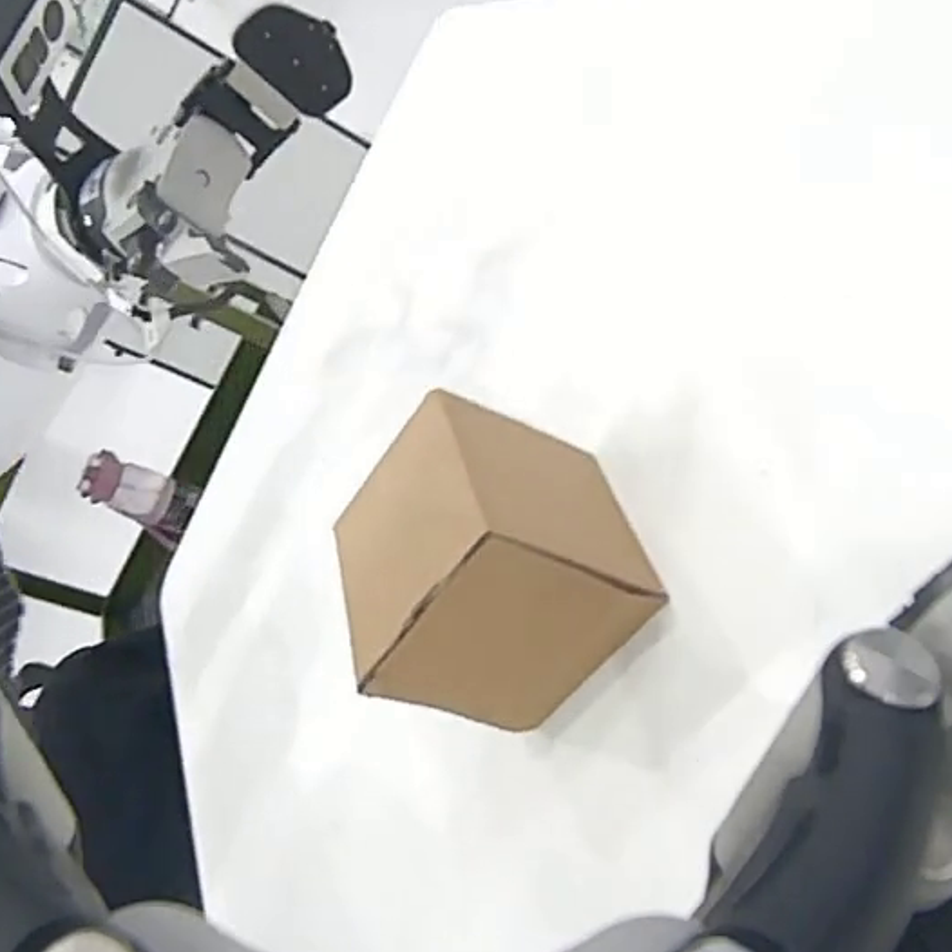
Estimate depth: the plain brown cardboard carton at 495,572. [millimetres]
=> Somewhere near 281 millimeters.
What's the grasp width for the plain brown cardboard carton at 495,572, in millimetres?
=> 113 millimeters or so.
